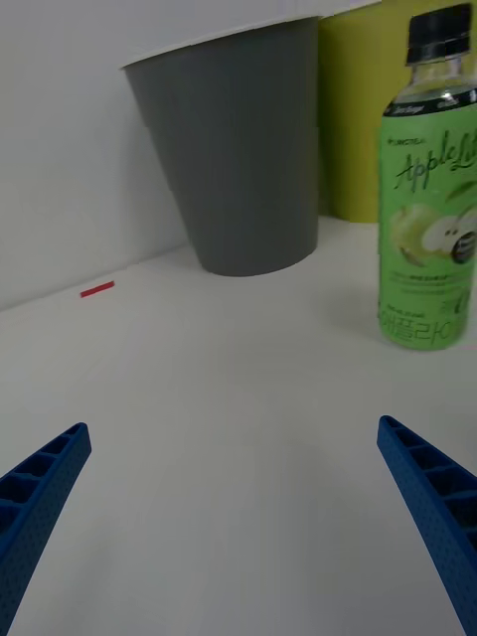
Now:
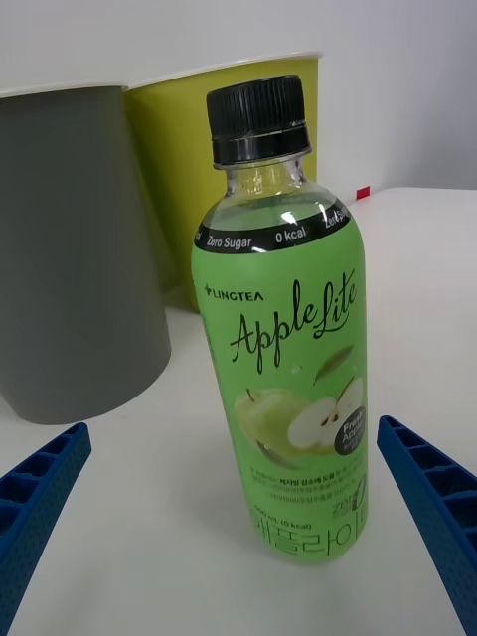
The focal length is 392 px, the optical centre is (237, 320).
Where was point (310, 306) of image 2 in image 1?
[452, 148]
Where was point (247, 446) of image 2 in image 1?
[393, 252]
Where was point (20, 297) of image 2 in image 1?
[234, 175]
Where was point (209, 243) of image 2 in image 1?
[396, 112]
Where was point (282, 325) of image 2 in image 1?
[433, 160]
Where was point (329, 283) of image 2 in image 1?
[466, 134]
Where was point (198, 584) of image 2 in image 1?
[341, 352]
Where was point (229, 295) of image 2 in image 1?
[404, 141]
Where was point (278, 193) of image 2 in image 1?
[443, 80]
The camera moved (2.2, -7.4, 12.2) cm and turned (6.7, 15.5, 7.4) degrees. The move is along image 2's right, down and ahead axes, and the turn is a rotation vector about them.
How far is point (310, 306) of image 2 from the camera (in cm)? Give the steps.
In image 1: (452, 148)
Lens distortion: small
With the camera's turn undone = (452, 148) rotated by (-6.7, -15.5, -7.4) degrees = (306, 197)
Shift in y = 197 - 306 = -109 px
Pixels from centre = 197 - 320 = -123 px
Depth = (focal length × move down - pixels from centre × move ahead) / shift = (392 × (-7.4) - (-123) × 12.2) / (-109) = (-2900.8 - (-1500.6)) / (-109) = -1400.2 / (-109) = 12.8 cm
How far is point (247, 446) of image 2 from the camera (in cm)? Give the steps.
In image 1: (393, 252)
Lens distortion: small
With the camera's turn undone = (393, 252) rotated by (-6.7, -15.5, -7.4) degrees = (272, 290)
Shift in y = 290 - 446 = -156 px
Pixels from centre = 290 - 320 = -30 px
Depth = (focal length × move down - pixels from centre × move ahead) / shift = (392 × (-7.4) - (-30) × 12.2) / (-156) = (-2900.8 - (-366)) / (-156) = -2534.8 / (-156) = 16.2 cm
